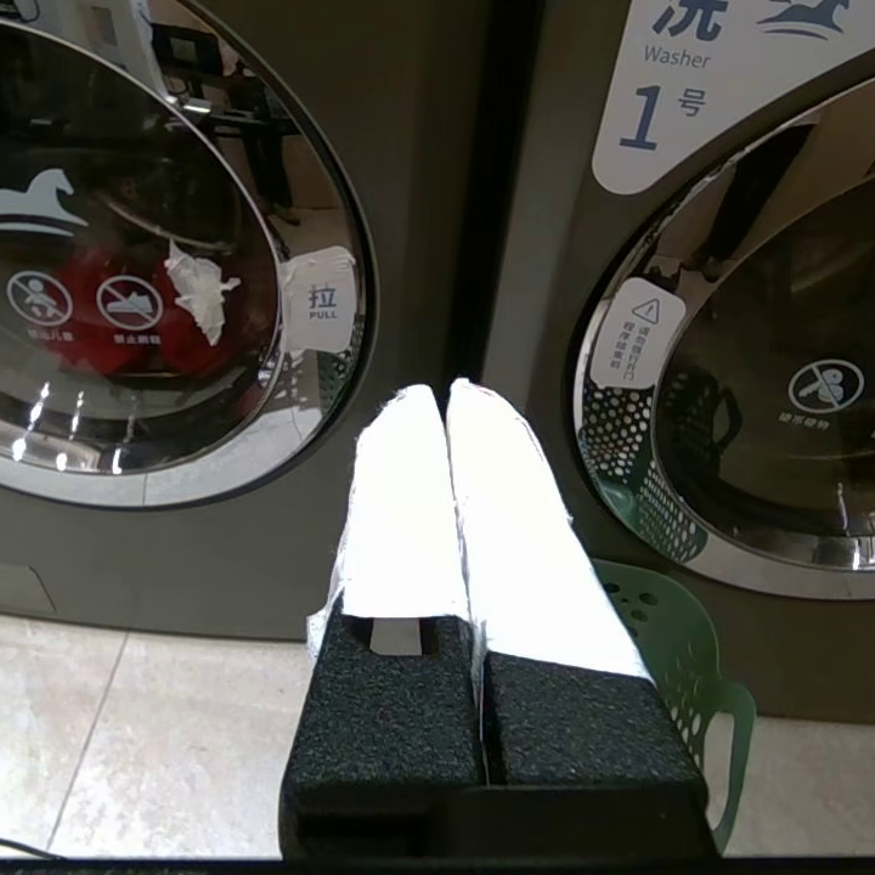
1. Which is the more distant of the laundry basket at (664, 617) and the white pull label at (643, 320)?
The laundry basket is further.
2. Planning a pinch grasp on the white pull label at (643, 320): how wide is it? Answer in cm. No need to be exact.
5 centimetres wide.
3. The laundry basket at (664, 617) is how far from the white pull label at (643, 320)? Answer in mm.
Estimated: 372 millimetres.
